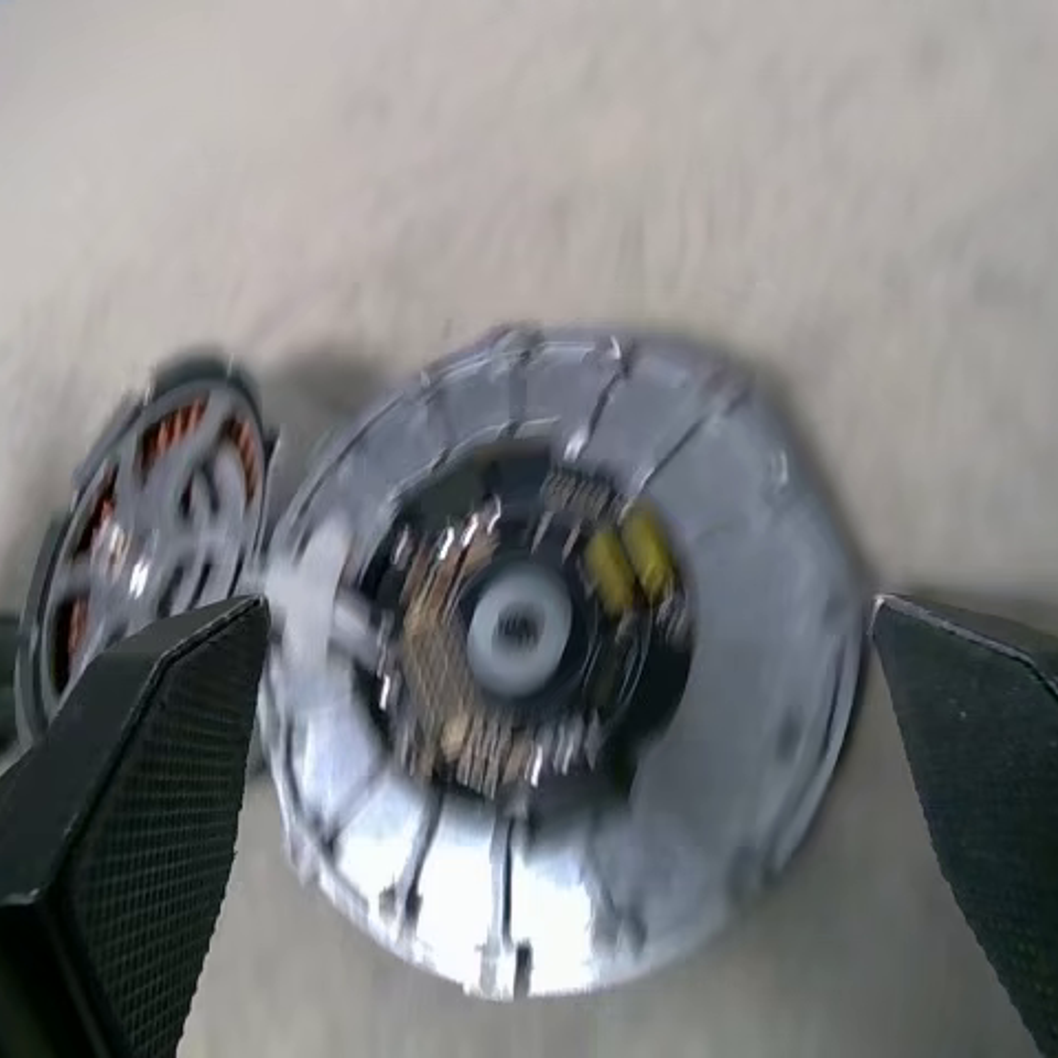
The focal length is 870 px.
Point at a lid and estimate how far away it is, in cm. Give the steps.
Pixel: (552, 640)
Edge pixels: (550, 992), (574, 329)
Size in pixels = √((574 − 550)² + (992 − 329)²) = 663 px
Actual size ≈ 9.0 cm
Depth = focal length × actual size ÷ size in pixels = 870 × 9.0 ÷ 663 = 11.8 cm
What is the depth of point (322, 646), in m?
0.138
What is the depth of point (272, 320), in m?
0.220
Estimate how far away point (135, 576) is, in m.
0.181
